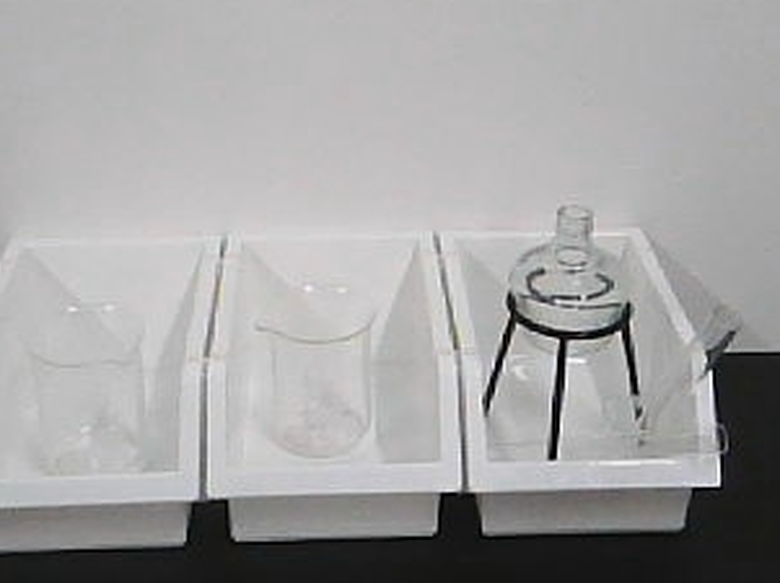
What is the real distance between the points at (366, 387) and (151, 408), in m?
0.156
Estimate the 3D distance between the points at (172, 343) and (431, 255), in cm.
20.8
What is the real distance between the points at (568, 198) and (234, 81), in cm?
26.0
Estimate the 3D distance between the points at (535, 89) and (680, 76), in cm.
10.5
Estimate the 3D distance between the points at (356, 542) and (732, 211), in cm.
38.1
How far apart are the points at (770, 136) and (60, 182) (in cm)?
51.8
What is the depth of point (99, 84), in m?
0.892
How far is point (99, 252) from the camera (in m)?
0.934
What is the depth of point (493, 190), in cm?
94.4
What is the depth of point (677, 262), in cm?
97.1
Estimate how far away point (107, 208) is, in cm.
93.6
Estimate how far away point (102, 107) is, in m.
0.901
